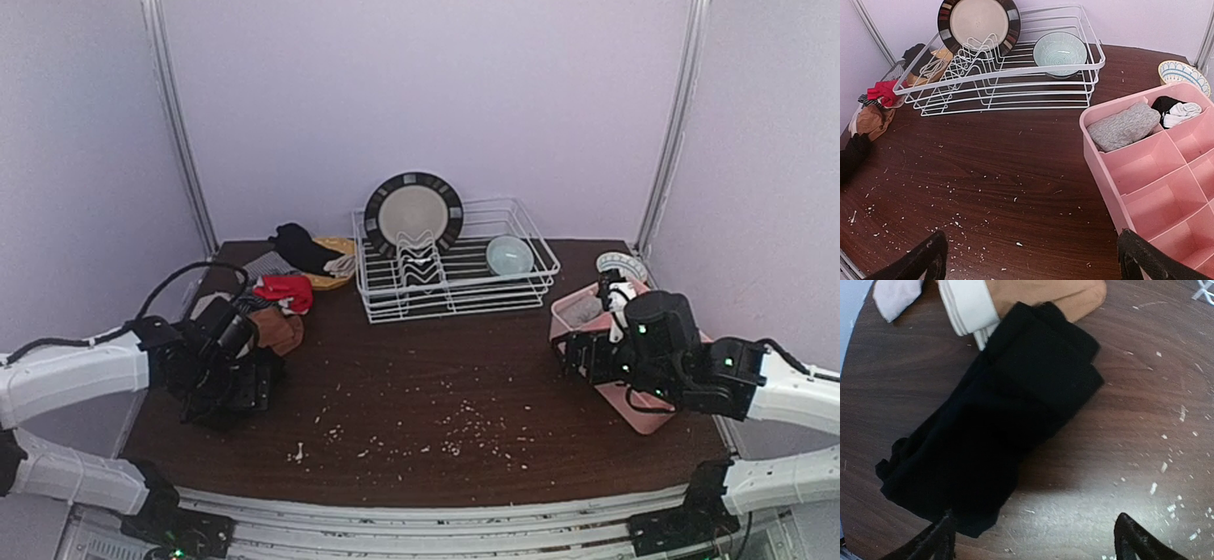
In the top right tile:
How far are the gripper fingertips from the compartment tray at [1103, 175]? Round it.
Around 15 centimeters, I'd say.
